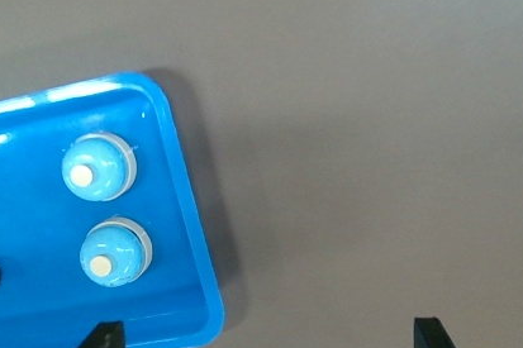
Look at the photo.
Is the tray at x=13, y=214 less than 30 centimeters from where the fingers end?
No
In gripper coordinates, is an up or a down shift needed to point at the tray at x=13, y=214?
Down
